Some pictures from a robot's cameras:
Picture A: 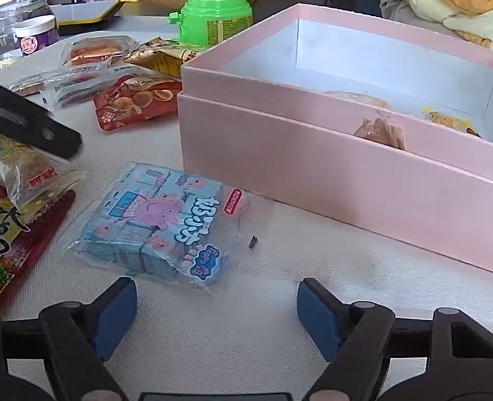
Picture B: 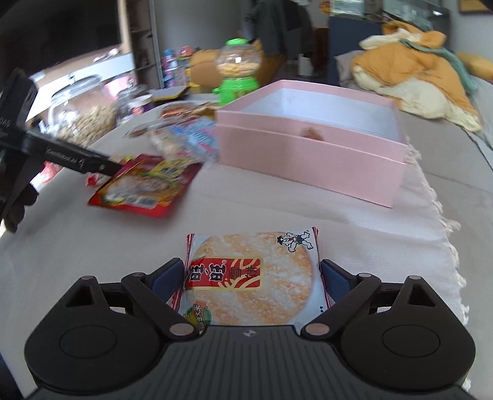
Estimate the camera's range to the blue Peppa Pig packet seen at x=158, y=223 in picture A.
174 mm
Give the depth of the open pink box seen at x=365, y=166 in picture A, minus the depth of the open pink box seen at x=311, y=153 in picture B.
-31 mm
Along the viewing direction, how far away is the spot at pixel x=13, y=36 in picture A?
584 mm
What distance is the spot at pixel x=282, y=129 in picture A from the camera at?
185 mm
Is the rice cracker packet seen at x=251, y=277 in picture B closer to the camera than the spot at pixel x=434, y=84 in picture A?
yes
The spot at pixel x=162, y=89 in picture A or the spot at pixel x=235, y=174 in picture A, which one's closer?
the spot at pixel x=235, y=174 in picture A
